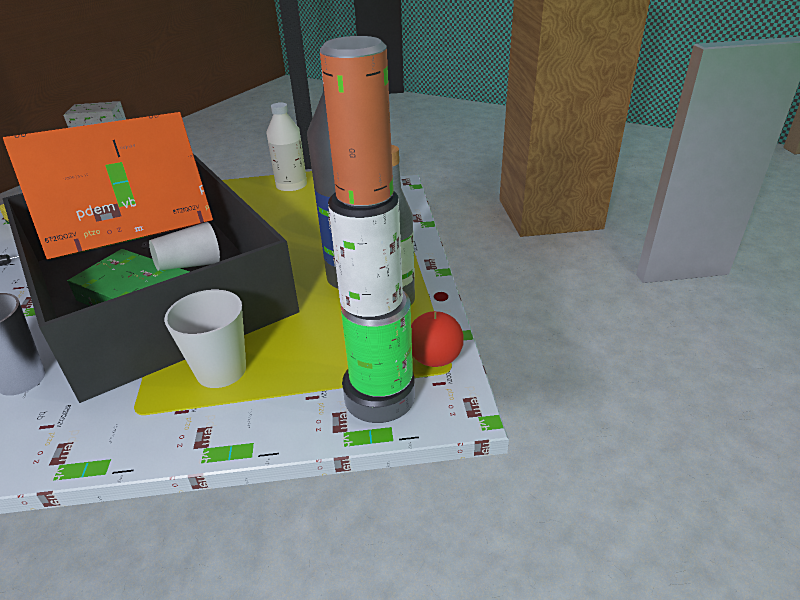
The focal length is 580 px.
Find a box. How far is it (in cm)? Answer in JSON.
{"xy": [108, 182], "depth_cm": 80.2}
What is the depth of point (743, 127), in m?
1.75
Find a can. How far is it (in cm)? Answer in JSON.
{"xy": [367, 256], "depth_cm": 53.8}
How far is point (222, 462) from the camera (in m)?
0.63
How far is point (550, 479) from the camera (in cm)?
142.1
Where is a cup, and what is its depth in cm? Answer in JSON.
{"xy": [185, 248], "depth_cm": 85.2}
